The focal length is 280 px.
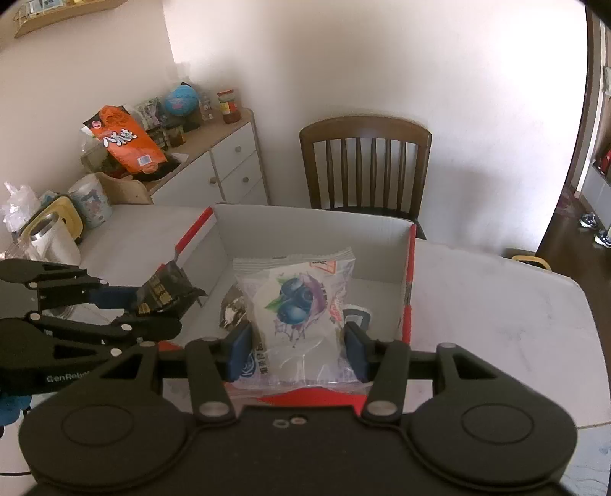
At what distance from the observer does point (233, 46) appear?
2.767 ft

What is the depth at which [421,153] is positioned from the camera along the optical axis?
858 mm

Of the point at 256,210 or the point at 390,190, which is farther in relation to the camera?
the point at 390,190

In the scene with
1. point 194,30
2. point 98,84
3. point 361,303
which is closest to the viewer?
point 361,303

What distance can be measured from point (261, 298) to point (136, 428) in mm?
95

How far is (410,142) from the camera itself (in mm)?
874

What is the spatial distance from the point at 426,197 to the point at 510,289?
2.557ft

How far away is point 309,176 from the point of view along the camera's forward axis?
100.9cm

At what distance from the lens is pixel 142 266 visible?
1.581 ft

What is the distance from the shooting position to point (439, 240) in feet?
3.76

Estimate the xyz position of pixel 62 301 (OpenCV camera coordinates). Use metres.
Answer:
(-0.175, 0.030, 0.155)

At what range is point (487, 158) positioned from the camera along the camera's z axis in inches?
32.27

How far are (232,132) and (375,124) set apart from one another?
507mm

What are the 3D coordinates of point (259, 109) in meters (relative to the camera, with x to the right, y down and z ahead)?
(-0.159, -0.613, 1.023)

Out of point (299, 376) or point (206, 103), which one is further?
point (206, 103)

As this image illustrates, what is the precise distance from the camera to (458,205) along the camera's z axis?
1.00 meters

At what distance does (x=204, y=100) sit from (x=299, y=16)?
532mm
